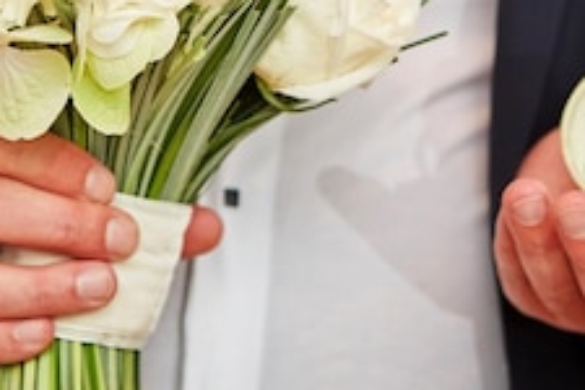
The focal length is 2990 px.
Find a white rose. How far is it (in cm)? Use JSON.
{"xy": [349, 16], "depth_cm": 101.5}
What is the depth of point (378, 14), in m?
1.02
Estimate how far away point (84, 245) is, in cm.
104.1
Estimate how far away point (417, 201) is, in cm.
130.0
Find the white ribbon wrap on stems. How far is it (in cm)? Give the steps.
Pixel: (128, 274)
Edge pixels: (74, 339), (185, 204)
Size in pixels = √((185 - 74)² + (339 - 204)²) = 175 px
Physical size ≈ 6.2 cm
Depth = focal length × physical size / size in pixels = 2990 × 6.2 / 175 = 105.9 cm
